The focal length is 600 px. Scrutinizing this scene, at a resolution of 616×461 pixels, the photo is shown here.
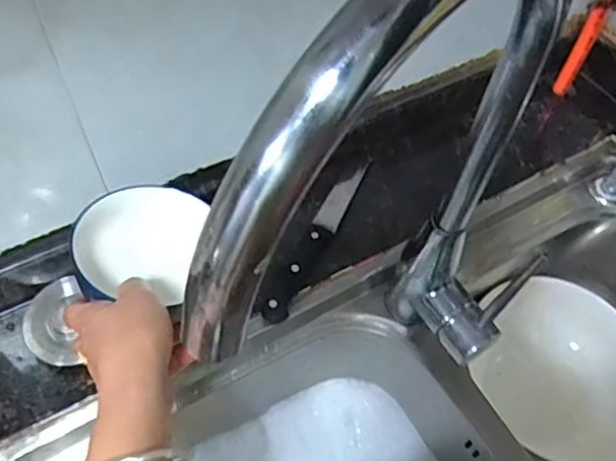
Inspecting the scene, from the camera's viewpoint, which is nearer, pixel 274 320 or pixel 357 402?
pixel 274 320

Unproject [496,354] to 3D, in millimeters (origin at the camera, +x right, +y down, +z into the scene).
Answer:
(219, 145, 698)

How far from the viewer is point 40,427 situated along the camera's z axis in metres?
0.480

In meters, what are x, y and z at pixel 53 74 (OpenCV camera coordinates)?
(-0.174, -0.107, 0.411)

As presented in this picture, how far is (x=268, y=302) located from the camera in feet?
1.748

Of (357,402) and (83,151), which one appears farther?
(357,402)

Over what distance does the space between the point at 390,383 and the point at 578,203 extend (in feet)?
0.980

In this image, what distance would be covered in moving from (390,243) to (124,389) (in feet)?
1.143

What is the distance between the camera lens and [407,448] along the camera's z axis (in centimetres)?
62.0

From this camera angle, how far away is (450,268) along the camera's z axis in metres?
0.506

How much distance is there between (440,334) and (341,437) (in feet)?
0.612

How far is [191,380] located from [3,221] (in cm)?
20.7

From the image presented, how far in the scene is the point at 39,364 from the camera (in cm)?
50.5

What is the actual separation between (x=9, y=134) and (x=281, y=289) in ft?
0.830

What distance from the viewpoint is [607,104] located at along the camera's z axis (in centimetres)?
73.6

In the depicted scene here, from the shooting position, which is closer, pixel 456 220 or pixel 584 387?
pixel 456 220

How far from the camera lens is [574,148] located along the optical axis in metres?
0.701

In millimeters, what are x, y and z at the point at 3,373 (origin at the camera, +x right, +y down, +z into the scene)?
(-254, 119, 502)

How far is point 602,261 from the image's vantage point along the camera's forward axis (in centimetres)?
70.1

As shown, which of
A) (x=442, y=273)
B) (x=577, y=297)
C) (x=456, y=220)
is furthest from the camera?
(x=577, y=297)

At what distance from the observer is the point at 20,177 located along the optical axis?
0.459 metres

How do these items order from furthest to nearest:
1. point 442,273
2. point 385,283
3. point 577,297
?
point 577,297, point 385,283, point 442,273

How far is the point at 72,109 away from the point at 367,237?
29.8 centimetres
